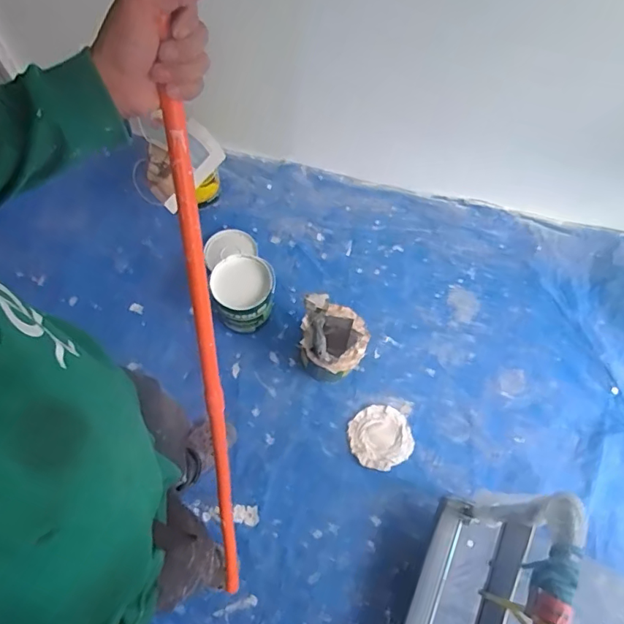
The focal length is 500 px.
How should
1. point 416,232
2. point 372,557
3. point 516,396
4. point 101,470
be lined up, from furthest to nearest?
point 416,232
point 516,396
point 372,557
point 101,470

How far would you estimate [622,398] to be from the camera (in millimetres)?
1500

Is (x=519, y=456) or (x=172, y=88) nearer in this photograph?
(x=172, y=88)

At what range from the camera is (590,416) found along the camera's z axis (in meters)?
1.461

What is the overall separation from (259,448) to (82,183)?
0.987 m

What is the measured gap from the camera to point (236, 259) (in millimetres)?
1369

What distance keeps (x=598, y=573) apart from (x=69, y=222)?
5.690 feet

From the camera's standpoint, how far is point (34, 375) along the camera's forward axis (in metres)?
0.346

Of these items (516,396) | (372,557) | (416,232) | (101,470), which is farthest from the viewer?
(416,232)

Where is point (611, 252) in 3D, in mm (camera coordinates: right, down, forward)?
(974, -194, 1620)

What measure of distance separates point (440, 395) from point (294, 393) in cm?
43.7

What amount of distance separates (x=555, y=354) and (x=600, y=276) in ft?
1.053

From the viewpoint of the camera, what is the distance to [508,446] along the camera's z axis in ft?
4.699

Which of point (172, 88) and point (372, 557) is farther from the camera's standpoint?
point (372, 557)

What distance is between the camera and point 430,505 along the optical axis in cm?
134.1

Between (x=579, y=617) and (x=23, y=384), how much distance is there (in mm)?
1291

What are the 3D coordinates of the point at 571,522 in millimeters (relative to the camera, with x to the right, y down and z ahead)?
(319, 258, 611)

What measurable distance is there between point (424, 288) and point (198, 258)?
3.833ft

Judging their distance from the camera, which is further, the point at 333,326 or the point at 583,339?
the point at 583,339

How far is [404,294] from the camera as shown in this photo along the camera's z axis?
1592 millimetres

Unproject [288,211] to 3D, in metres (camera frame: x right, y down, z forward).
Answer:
(-0.077, -0.336, 1.665)

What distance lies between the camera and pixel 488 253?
1643 mm

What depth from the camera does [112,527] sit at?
1.446ft
